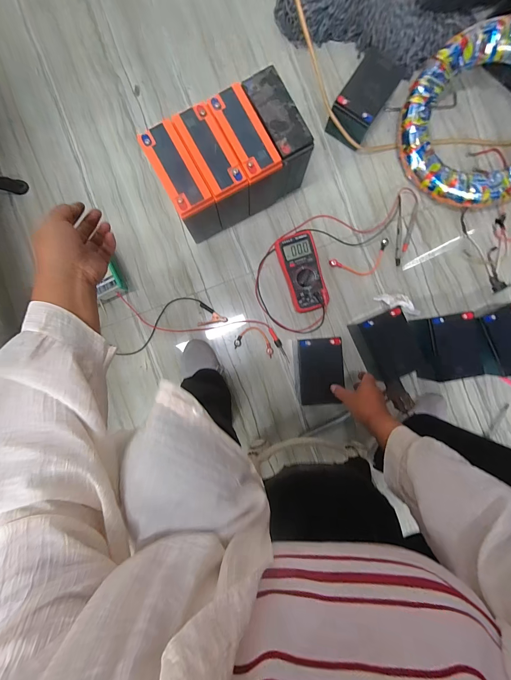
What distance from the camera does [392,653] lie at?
0.607 feet

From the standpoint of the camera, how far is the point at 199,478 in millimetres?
266

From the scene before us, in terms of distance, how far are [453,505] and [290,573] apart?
8.33 inches

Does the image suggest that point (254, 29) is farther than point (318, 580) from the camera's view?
Yes

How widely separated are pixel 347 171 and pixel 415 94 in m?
0.214

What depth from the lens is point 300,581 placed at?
0.237m

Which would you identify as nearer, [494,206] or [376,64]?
[376,64]

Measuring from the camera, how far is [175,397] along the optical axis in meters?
0.306

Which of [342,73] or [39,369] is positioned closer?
[39,369]

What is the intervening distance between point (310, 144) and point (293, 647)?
73.8 centimetres

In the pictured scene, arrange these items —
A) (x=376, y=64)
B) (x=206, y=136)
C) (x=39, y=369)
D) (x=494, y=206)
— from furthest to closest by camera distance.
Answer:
(x=494, y=206), (x=376, y=64), (x=206, y=136), (x=39, y=369)

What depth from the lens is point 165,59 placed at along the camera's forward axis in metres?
0.775

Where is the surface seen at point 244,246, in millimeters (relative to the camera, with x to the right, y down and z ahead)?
(-29, -255, 771)

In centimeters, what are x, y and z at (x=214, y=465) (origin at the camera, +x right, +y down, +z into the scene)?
(-4.1, 12.4, 27.9)

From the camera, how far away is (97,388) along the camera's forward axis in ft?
1.006

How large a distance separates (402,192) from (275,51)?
51.8 centimetres

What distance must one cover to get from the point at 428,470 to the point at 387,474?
6.9 centimetres

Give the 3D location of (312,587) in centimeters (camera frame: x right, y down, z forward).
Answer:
(4.8, 20.6, 23.4)

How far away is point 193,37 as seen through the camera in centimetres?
77.9

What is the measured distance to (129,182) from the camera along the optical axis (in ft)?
2.576

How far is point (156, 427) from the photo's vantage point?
0.932 feet

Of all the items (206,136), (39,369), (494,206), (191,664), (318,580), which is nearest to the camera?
(191,664)

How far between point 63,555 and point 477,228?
3.389 feet
